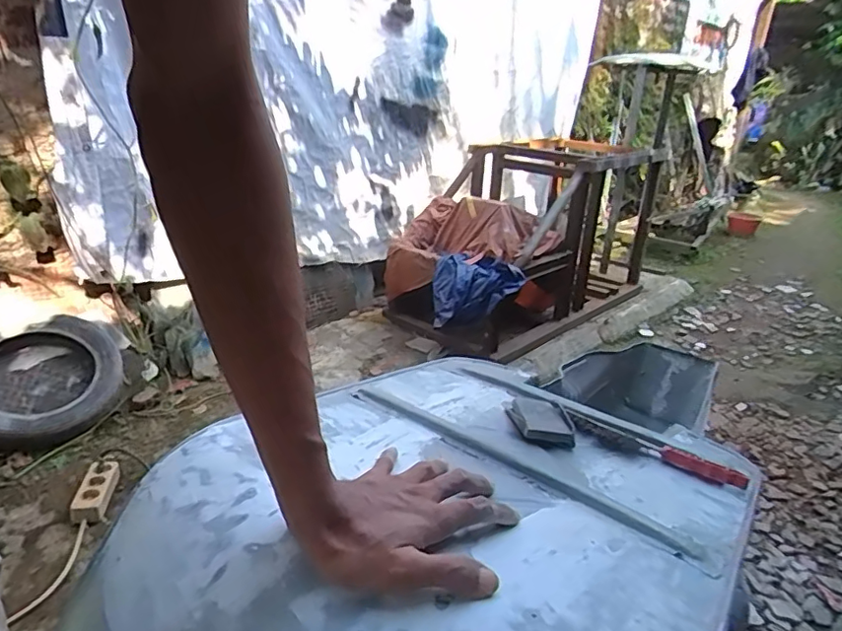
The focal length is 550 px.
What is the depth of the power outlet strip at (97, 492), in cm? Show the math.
Edge pixels: (103, 460), (78, 524)
Real size ≈ 15.1 cm
Size in the image = √((103 - 78)² + (524 - 460)²) = 69 px
Distance = focal length · real size / size in the image = 550 · 15.1 / 69 = 120.4 cm
